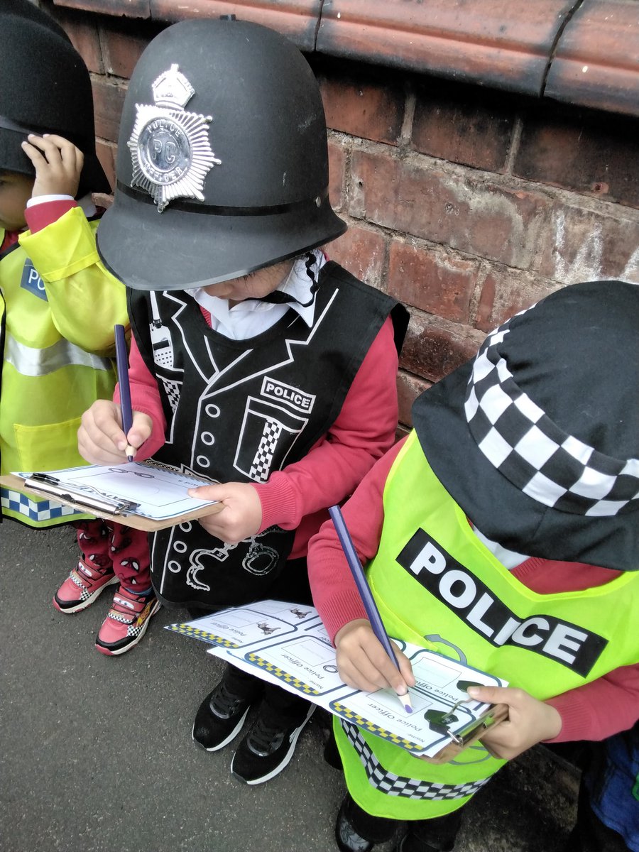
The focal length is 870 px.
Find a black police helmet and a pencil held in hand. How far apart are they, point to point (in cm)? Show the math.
Black police helmet: at (218, 159), depth: about 75.5 cm
Pencil held in hand: at (366, 593), depth: about 72.1 cm
Gap in the image plane: about 39.2 cm
Depth gap = 75.5 - 72.1 = 3.4 cm
Distance = sqrt(gap in the image plane^2 + depth gap^2) = sqrt(39.2^2 + 3.4^2) = 39.3 cm
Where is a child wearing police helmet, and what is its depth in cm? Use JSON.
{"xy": [243, 340], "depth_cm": 88.5}
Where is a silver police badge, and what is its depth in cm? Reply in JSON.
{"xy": [171, 143], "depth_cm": 75.5}
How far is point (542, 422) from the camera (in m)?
0.62
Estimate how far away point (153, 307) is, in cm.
92.6
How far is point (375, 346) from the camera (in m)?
0.89
